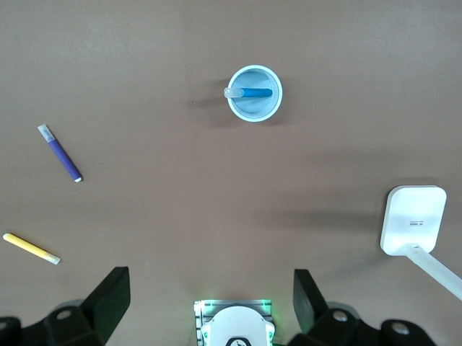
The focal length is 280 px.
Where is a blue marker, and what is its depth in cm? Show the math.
Position in the image: (44, 130)
Edge pixels: (41, 125), (80, 181)
Span in the image = √((80 - 41)² + (181 - 125)²) = 68 px
True span ≈ 13.4 cm
Depth = focal length × true span / span in the image = 280 × 13.4 / 68 = 55.2 cm
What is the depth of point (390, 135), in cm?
57.0
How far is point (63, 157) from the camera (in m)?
0.579
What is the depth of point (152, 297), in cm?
70.0
